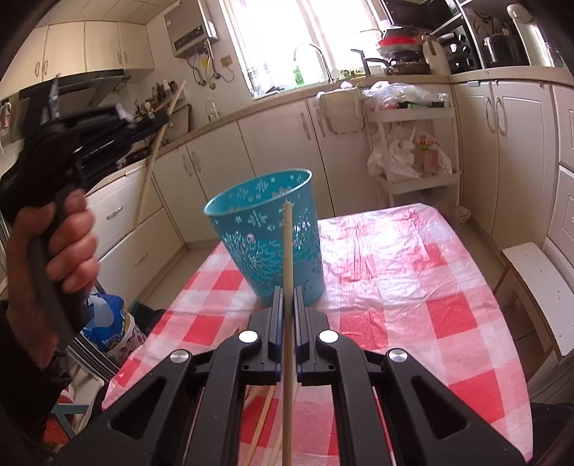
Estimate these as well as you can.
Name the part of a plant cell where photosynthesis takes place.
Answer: The chloroplast
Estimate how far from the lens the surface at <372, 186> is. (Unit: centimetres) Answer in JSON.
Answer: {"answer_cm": 105}
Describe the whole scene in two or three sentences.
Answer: In a kitchen with pale cabinets, a table is covered with a pink and white floral cloth, and a teal container with small white markings stands on it. Black gripper jaws in the foreground hold a thin wooden stick, and more sticks lie on the cloth. At the left, a person's hand holds another black gripper that also has a stick.
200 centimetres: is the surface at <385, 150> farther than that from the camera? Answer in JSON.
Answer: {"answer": false}
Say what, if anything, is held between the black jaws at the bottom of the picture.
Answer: A thin wooden stick
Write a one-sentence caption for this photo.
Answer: Two black grippers hold thin wooden sticks near a teal patterned container on a kitchen table.
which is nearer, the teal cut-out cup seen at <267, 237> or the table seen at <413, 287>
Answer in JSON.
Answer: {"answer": "teal cut-out cup"}
